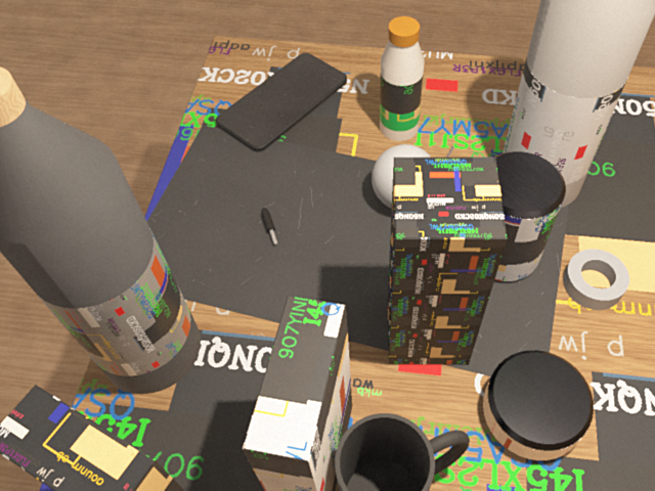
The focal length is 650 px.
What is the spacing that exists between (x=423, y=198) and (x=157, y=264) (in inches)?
7.79

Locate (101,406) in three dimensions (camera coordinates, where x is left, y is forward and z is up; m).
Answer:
(0.193, 0.570, -0.138)

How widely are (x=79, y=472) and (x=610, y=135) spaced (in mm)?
626

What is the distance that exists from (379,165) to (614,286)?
9.79 inches

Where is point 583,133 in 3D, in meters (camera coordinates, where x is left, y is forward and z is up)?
(-0.229, 0.567, 0.100)

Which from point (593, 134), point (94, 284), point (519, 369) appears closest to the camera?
point (94, 284)

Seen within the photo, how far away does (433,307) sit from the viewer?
485 mm

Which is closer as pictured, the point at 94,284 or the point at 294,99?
the point at 94,284

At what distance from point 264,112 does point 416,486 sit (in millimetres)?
441

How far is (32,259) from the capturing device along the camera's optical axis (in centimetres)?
39.7

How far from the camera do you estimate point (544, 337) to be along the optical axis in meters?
0.58

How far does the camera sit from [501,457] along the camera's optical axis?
0.52 metres

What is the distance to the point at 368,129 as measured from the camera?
2.420 feet

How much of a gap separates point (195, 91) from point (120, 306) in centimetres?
39.8

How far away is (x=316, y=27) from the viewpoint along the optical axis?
6.151 feet

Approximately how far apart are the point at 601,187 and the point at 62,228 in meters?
0.53

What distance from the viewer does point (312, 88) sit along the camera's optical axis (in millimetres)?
767

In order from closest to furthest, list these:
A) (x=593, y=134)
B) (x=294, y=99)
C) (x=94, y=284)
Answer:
(x=94, y=284), (x=593, y=134), (x=294, y=99)

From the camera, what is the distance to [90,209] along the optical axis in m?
0.39

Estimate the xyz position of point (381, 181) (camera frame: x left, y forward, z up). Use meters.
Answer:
(-0.053, 0.631, 0.062)

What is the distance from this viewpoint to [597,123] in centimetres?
56.1

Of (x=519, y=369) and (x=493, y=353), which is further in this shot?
(x=493, y=353)
